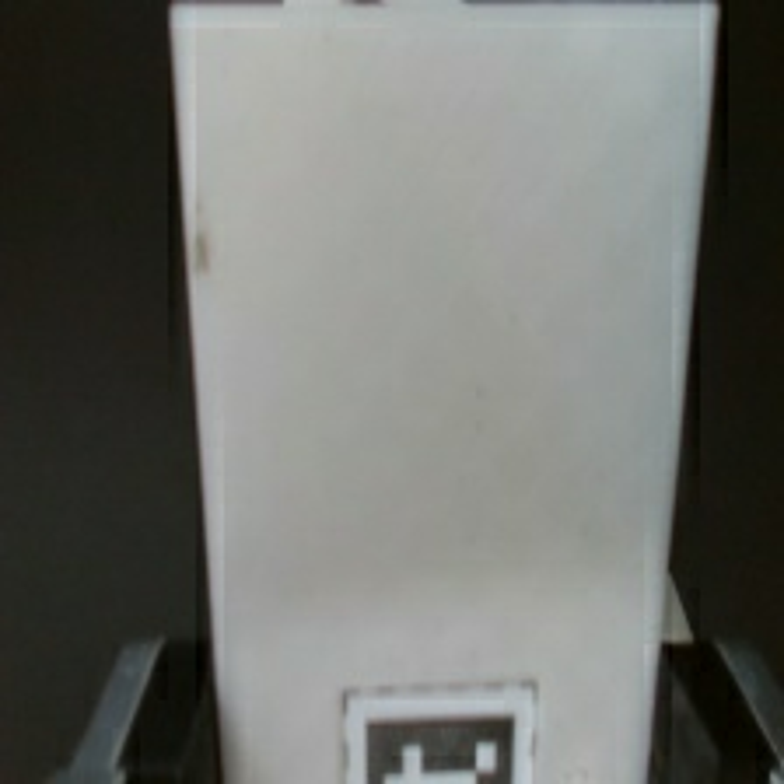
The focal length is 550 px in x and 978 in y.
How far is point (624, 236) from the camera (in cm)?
6.2
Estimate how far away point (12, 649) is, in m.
0.31
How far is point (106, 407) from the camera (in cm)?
27.0
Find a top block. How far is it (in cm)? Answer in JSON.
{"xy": [421, 351], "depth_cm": 5.5}
